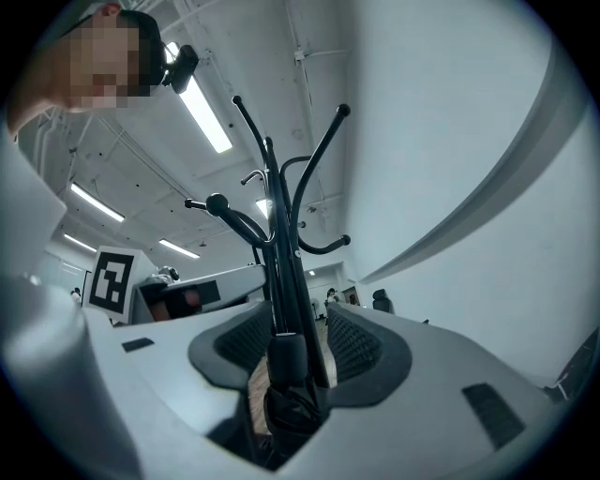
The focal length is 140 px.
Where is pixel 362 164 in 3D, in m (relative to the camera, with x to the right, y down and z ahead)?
(0.752, -0.865, 1.532)

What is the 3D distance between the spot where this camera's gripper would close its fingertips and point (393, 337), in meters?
0.076

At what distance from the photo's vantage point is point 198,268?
162.74 inches

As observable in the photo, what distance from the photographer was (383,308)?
1.921 meters

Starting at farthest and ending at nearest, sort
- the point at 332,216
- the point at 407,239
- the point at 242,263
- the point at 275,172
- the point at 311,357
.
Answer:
the point at 242,263 > the point at 332,216 > the point at 407,239 > the point at 275,172 > the point at 311,357

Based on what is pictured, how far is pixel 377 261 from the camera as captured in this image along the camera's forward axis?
6.070ft

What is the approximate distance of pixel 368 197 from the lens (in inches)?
64.46

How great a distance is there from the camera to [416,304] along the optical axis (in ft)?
4.035

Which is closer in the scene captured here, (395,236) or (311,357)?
(311,357)

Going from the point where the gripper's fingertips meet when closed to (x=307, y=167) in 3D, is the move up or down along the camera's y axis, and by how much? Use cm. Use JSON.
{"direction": "up", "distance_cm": 16.2}

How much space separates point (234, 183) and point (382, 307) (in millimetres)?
3309

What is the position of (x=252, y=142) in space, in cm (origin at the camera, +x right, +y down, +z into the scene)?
(-65.0, -127.9, 169.6)

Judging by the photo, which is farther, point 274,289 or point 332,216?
point 332,216

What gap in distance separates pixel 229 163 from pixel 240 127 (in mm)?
672

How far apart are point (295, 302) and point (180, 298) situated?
13.0cm

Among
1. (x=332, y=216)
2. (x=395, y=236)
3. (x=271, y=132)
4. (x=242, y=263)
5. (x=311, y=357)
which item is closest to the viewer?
(x=311, y=357)

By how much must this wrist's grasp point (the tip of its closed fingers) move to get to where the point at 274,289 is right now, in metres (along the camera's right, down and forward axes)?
(-0.028, 0.018, 0.076)

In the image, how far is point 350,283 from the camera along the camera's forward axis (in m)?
4.027

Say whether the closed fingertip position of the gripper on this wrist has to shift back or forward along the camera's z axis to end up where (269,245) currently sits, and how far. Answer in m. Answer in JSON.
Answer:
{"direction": "forward", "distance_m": 0.088}

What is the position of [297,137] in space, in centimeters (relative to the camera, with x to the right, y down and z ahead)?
(-3.3, -139.7, 177.5)

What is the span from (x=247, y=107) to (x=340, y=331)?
2.107 meters

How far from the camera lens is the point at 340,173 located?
2234 millimetres

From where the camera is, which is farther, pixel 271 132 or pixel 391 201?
pixel 271 132

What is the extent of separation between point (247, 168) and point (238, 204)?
3.174 feet

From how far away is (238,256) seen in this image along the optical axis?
416.5 cm

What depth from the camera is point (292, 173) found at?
2281mm
